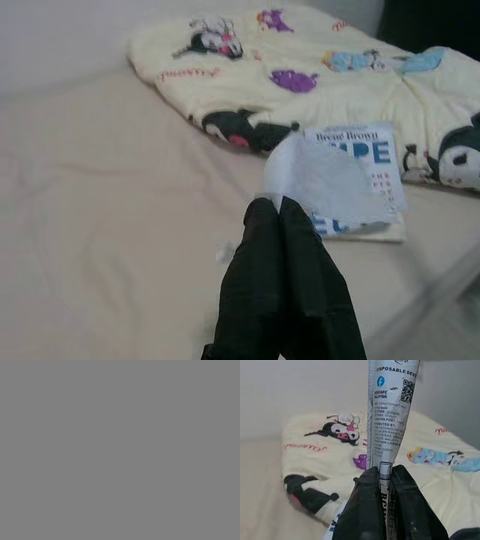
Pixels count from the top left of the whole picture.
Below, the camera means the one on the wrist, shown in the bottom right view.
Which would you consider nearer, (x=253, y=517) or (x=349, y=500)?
(x=349, y=500)

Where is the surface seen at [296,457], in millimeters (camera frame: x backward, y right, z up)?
(-736, -190, -21)

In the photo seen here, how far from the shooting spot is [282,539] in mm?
499

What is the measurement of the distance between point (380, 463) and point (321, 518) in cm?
46.6

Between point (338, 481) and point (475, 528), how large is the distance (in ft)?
0.934

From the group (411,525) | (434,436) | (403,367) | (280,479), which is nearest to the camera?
(411,525)

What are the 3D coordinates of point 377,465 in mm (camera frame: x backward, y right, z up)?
(-99, 7, -6)

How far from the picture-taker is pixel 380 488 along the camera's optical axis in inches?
3.71

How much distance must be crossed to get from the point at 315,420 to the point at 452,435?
20.50 inches

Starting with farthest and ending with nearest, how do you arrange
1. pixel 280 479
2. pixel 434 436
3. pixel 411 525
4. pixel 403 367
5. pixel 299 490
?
1. pixel 434 436
2. pixel 280 479
3. pixel 299 490
4. pixel 403 367
5. pixel 411 525

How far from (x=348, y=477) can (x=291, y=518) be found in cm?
15.9

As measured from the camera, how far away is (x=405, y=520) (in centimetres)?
6.9

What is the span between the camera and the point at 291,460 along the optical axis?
2.358 feet

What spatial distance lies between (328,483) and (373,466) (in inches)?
18.22

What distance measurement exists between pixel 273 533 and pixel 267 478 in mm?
239

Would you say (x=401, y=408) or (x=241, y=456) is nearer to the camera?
(x=401, y=408)

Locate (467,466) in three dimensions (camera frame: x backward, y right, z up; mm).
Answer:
(-566, 247, -37)

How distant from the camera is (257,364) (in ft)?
2.869

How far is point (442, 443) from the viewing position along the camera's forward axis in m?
0.840

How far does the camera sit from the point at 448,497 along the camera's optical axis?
0.482 m

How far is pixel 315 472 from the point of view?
62.4cm

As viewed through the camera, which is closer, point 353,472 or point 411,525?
point 411,525

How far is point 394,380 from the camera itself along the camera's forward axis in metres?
0.092
